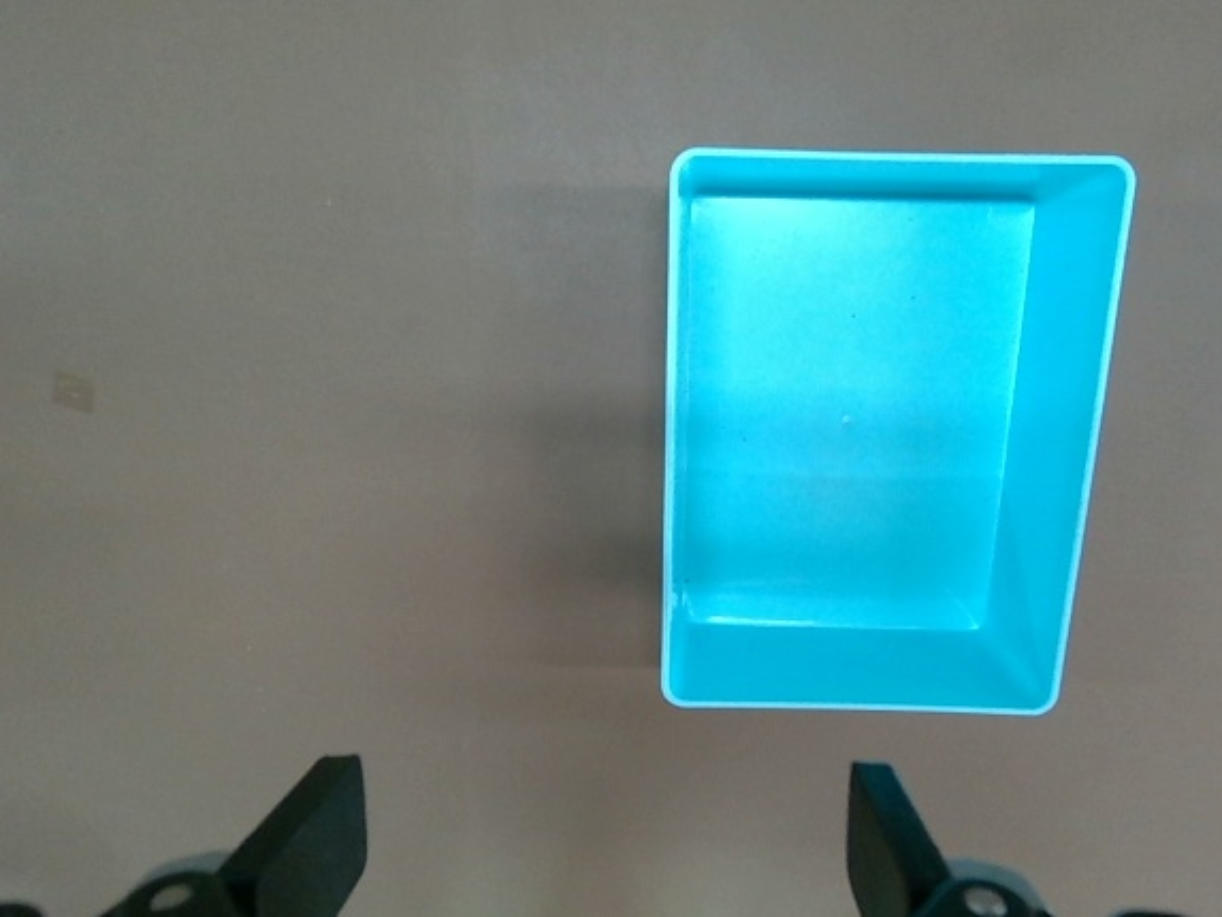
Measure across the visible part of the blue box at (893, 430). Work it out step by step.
Actual size ≈ 26.0 cm
Edge pixels: (667, 426), (1098, 435)
Size in the image = √((1098 - 667)² + (435 - 426)²) = 431 px
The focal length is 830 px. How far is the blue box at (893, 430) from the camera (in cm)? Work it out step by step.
Distance = focal length × actual size / size in the image = 830 × 26.0 / 431 = 50.1 cm
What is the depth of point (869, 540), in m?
0.582
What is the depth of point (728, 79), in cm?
50.8
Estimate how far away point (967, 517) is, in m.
0.575
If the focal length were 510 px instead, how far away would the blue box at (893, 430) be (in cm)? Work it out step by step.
Distance = focal length × actual size / size in the image = 510 × 26.0 / 431 = 30.8 cm
